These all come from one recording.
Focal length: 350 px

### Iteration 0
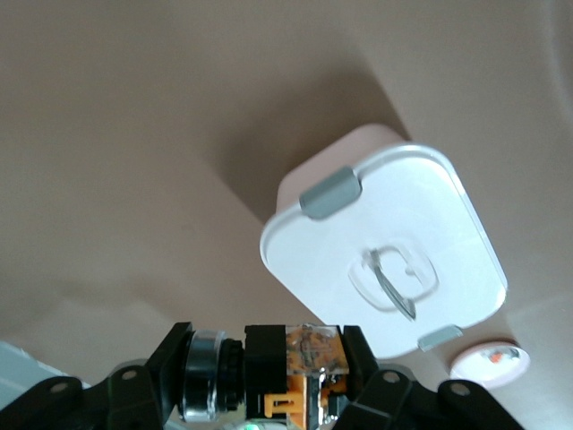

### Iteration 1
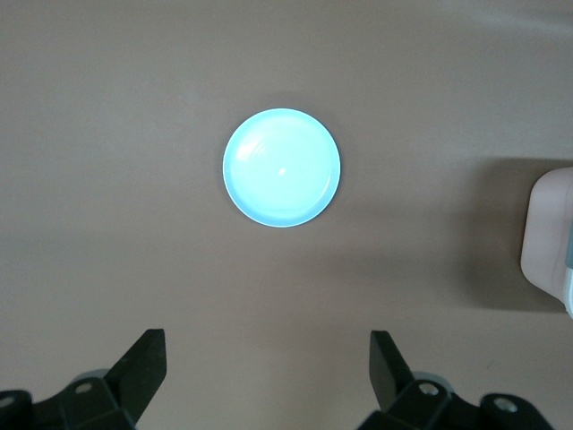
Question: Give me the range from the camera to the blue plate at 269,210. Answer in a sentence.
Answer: From the lens, the blue plate at 269,210 is about 57 cm away.

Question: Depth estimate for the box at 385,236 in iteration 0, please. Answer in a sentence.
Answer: The estimated depth of the box at 385,236 in iteration 0 from the camera is 40 cm.

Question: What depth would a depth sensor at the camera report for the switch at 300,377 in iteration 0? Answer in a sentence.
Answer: The switch at 300,377 in iteration 0 sits 13 cm from the camera.

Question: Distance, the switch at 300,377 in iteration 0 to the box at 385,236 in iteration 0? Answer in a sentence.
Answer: Taking depth into account, the switch at 300,377 in iteration 0 and the box at 385,236 in iteration 0 are 30 cm apart.

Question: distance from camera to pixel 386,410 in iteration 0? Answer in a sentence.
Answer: Along the camera's viewing axis, pixel 386,410 in iteration 0 is 9 cm out.

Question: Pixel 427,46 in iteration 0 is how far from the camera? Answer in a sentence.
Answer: The camera sees pixel 427,46 in iteration 0 at a depth of 43 cm.

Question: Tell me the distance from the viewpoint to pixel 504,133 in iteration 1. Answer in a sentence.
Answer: Pixel 504,133 in iteration 1 is at a depth of 55 cm.

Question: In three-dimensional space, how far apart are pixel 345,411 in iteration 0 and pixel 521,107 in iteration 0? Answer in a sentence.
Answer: A straight line from pixel 345,411 in iteration 0 to pixel 521,107 in iteration 0 would be 54 cm long.

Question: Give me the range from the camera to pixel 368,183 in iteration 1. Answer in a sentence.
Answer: The range from the camera to pixel 368,183 in iteration 1 is 57 cm.

